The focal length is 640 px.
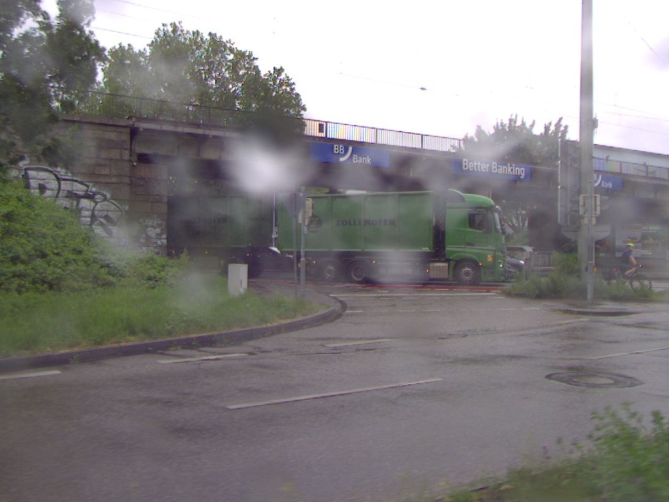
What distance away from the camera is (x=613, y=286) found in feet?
69.0

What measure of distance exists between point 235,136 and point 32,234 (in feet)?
44.5

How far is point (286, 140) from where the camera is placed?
31076mm

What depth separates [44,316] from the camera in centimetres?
1067

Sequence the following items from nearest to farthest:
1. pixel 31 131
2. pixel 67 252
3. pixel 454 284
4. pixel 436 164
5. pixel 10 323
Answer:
1. pixel 10 323
2. pixel 31 131
3. pixel 67 252
4. pixel 454 284
5. pixel 436 164

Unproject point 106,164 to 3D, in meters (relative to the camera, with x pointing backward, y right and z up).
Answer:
(-25.55, -9.35, 3.42)

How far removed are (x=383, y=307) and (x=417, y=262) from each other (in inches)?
413

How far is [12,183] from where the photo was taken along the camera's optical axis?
67.5ft

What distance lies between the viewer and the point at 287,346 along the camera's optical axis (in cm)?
1064

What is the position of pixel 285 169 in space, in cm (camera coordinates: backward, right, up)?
(-3618, -279, 443)

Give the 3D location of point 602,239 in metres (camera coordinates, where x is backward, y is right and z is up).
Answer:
(-53.44, 21.17, 0.92)

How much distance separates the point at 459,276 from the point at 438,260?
1034 mm

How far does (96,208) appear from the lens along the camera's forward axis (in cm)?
2533

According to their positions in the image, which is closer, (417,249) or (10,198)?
(10,198)

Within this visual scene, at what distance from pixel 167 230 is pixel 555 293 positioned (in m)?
18.5

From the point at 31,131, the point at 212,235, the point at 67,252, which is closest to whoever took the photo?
the point at 31,131

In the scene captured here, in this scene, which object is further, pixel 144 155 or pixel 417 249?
pixel 144 155

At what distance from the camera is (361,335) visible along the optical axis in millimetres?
11850

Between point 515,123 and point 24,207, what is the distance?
202ft

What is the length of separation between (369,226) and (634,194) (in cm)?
3459

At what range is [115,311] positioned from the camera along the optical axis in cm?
1095

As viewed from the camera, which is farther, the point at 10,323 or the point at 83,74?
the point at 83,74

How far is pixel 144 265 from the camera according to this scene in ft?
65.7
